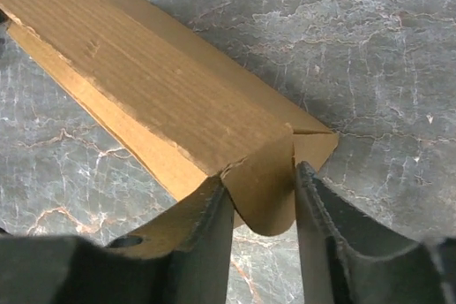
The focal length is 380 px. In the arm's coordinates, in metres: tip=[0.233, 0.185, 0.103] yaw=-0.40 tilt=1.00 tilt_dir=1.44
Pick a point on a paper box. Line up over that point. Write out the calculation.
Paper box: at (193, 113)
Going straight down, the gripper lands at: (263, 168)
Offset right in the image ≈ -0.022 m
Offset up in the image ≈ 0.021 m
Image right, in the arm's axes = (cos(yaw), sin(yaw)) = (cos(-0.40), sin(-0.40)) = (0.921, -0.389)
Image up, in the arm's axes = (-sin(yaw), cos(yaw)) = (0.389, 0.921)
Move = offset right · image right + offset up · image up = -0.022 · (0.921, -0.389) + 0.021 · (0.389, 0.921) = (-0.012, 0.028) m
Goal = tip + move = (0.233, 0.185) + (-0.012, 0.028) = (0.221, 0.213) m
Distance to move = √((-0.012)² + 0.028²) = 0.030 m
Lined up already (within 0.02 m)? 0.030 ≥ 0.02, so no
